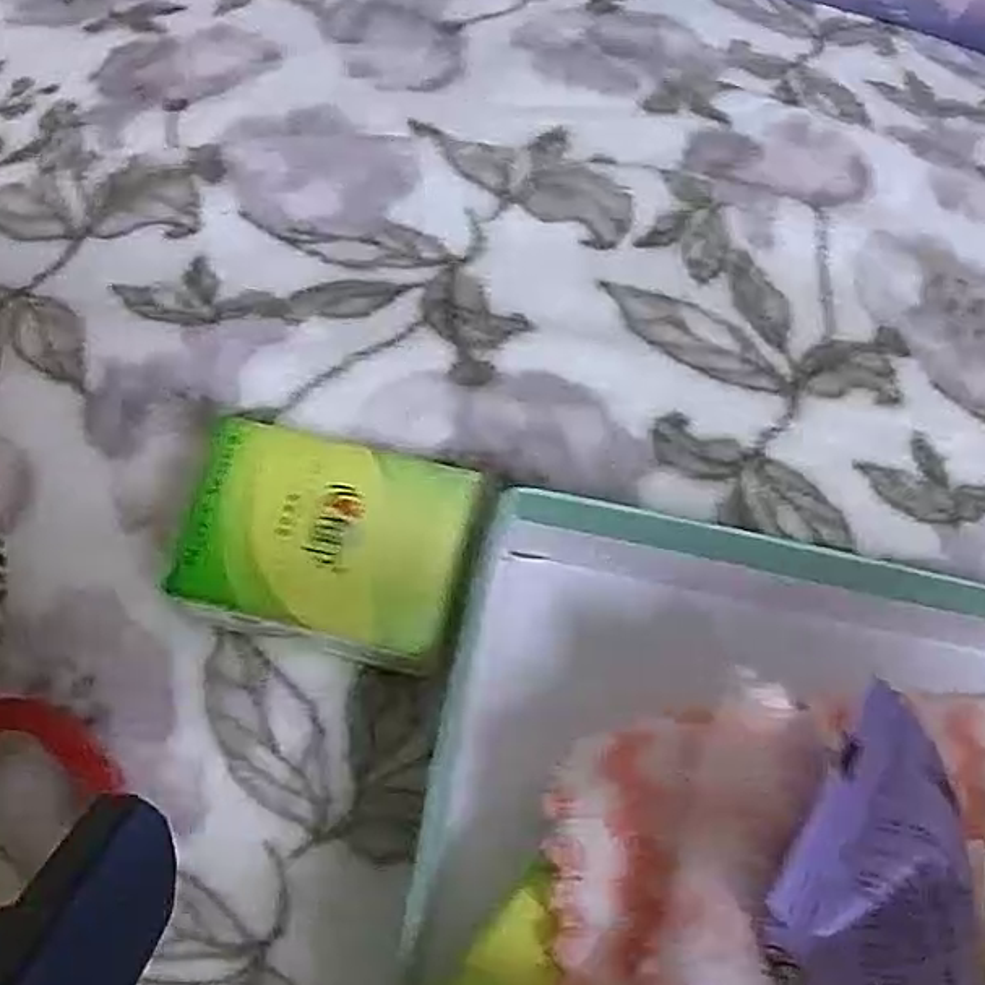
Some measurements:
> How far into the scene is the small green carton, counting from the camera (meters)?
Around 0.21m
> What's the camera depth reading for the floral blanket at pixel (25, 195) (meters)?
Around 0.25m
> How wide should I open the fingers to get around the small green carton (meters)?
Around 0.06m
